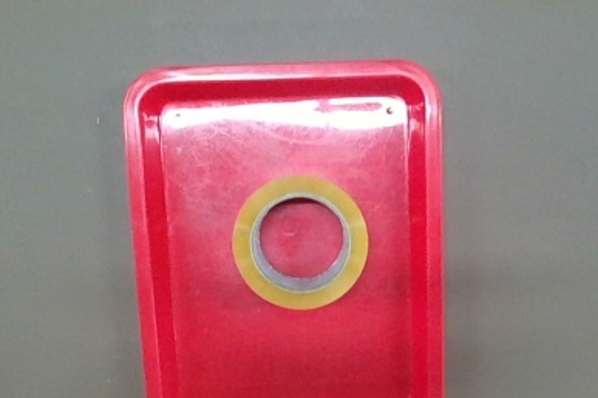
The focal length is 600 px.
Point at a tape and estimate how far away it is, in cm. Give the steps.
Pixel: (302, 293)
Endpoints: (300, 176), (300, 309)
Span in pixels = 309 - 176 = 133 px
Actual span ≈ 11.0 cm
Depth = focal length * actual span / span in pixels = 600 * 11.0 / 133 = 49.6 cm
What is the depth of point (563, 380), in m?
0.570
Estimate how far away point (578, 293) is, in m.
0.559
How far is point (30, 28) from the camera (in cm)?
51.2
